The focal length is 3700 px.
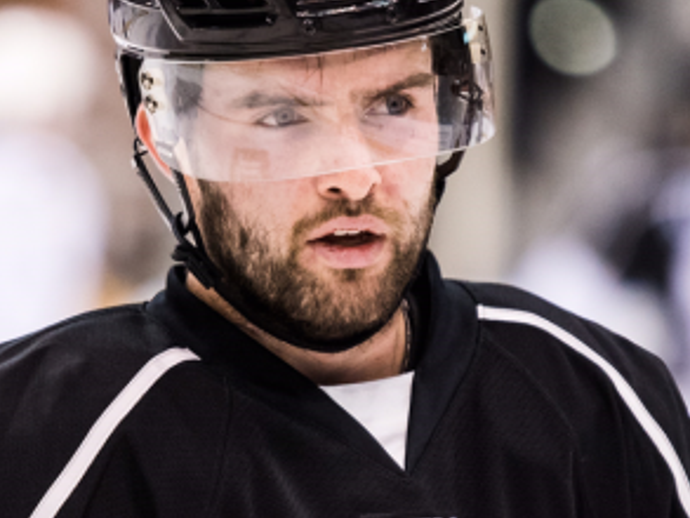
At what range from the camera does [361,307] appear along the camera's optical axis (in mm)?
2892

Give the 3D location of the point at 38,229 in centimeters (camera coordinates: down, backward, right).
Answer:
(-8, -991, -82)

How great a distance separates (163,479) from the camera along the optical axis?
2734mm

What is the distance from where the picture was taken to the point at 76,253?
33.3ft

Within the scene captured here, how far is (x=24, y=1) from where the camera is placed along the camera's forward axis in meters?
15.1

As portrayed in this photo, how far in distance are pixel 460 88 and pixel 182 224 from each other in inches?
10.4

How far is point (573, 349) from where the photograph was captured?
3.13 m

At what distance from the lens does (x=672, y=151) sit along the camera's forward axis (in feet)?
28.7

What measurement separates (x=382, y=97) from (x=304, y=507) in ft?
1.18

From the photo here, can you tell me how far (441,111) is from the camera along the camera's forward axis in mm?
3079

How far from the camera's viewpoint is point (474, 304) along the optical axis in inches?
124

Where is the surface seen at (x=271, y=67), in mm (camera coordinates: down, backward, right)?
(-150, -2894, -57)

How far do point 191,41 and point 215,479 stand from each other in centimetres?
37

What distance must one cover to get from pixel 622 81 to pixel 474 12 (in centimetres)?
1295

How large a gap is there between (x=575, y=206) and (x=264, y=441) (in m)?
11.1

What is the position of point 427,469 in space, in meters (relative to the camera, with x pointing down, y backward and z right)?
(0.16, -2.89, 0.06)

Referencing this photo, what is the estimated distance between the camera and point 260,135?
291 cm

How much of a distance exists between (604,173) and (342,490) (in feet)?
37.2

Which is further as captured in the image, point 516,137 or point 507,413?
point 516,137

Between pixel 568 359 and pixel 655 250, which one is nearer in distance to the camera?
pixel 568 359

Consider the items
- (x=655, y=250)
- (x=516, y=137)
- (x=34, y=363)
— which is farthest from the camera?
(x=516, y=137)

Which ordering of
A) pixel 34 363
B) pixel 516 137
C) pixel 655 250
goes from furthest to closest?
1. pixel 516 137
2. pixel 655 250
3. pixel 34 363

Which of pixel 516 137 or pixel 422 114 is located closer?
pixel 422 114
